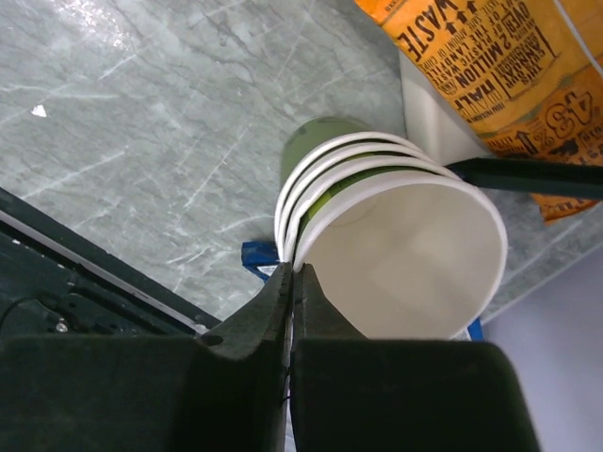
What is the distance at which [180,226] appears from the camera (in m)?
0.31

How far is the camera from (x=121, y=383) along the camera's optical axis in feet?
0.10

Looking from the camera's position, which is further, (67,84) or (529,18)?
(67,84)

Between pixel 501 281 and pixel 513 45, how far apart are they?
242 millimetres

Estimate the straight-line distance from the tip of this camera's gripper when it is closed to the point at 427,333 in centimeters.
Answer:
7.2

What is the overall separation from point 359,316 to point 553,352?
1.013 ft

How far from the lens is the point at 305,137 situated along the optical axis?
248 mm

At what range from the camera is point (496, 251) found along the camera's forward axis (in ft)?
0.50

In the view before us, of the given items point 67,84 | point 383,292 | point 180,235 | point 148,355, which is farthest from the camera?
point 180,235

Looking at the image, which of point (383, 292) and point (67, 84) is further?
point (67, 84)

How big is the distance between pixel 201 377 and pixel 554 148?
0.27 metres

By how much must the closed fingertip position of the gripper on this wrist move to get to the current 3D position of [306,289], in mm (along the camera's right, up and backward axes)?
(5, -1, 39)

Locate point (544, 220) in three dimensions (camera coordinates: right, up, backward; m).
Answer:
(0.198, 0.003, -0.308)

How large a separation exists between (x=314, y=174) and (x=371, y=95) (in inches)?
5.46

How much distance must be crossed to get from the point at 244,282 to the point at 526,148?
9.75 inches

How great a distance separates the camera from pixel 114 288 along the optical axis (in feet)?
1.10

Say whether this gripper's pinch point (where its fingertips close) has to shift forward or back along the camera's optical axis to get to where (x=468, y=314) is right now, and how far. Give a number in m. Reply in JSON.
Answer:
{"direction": "forward", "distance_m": 0.019}

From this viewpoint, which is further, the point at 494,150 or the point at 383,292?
the point at 494,150

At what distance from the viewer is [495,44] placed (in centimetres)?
20.2

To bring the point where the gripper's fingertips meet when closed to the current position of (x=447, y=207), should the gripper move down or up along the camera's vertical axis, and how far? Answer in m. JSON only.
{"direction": "up", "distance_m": 0.026}

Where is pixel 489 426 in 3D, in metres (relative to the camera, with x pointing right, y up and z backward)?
(0.014, -0.016, -0.029)

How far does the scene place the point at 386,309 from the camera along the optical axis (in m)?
0.18

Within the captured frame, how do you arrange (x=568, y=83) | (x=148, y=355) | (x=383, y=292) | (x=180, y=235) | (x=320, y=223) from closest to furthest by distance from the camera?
(x=148, y=355) → (x=320, y=223) → (x=383, y=292) → (x=568, y=83) → (x=180, y=235)

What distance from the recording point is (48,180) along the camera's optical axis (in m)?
0.28

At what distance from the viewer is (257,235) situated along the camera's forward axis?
12.52 inches

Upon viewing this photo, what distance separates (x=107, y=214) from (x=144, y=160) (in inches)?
2.32

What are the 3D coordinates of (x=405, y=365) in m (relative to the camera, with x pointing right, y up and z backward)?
(0.009, -0.012, -0.033)
